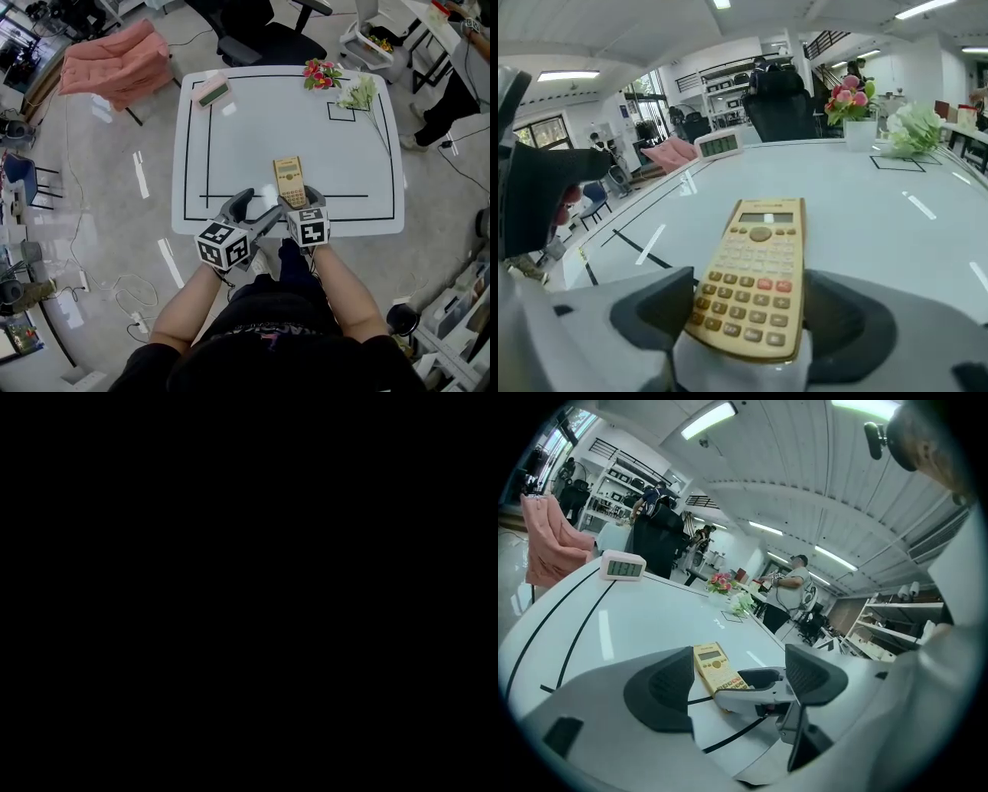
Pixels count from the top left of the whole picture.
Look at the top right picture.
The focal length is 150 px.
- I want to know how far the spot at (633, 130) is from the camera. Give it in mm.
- 4000 millimeters
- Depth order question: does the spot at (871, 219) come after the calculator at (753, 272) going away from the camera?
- yes
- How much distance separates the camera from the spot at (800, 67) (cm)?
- 249.9 centimeters
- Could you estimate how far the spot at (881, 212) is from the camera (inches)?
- 5.3 inches
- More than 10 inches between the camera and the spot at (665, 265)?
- no
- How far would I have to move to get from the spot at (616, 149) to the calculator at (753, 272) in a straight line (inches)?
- 197.1 inches
